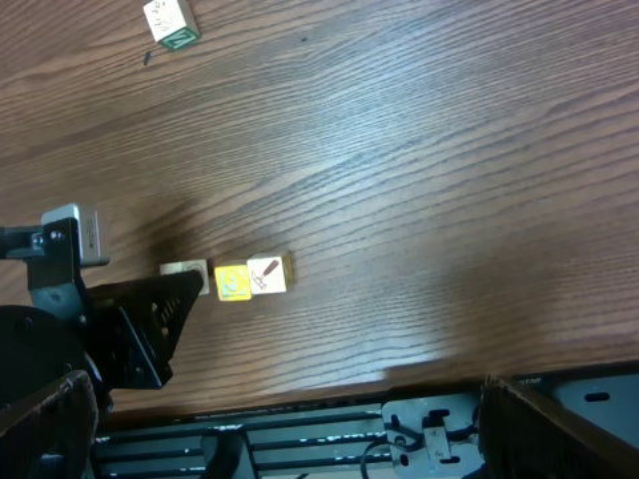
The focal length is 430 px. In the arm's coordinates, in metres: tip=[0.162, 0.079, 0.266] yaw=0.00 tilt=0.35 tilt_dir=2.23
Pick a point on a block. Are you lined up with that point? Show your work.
Block: pixel (172, 24)
Going straight down, the gripper lands at: (359, 229)
Offset right in the picture: about -0.151 m
Offset up in the picture: about 0.165 m
Picture right, in the arm's axes = (cos(yaw), sin(yaw)) = (cos(0.00), sin(0.00)) = (1.000, 0.000)
Picture up, in the arm's axes = (-sin(yaw), cos(yaw)) = (0.000, 1.000)
Move = offset right * picture right + offset up * picture up = -0.151 * (1.000, 0.000) + 0.165 * (0.000, 1.000) = (-0.151, 0.165) m
New position = tip + move = (0.162, 0.079) + (-0.151, 0.165) = (0.011, 0.244) m
Distance to move = sqrt((-0.151)^2 + 0.165^2) = 0.224 m
Lined up (within 0.02 m)? 0.224 >= 0.02, so no
